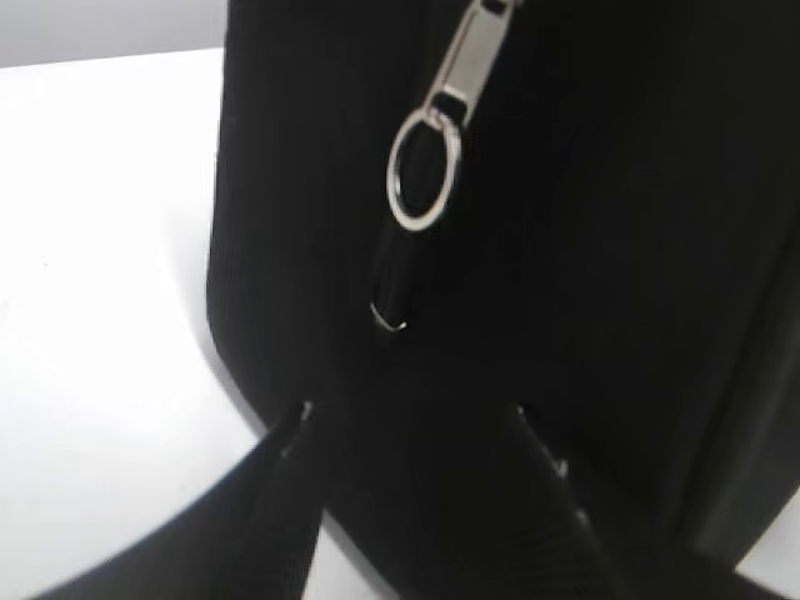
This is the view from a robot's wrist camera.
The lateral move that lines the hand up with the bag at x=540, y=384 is 0.024 m right.
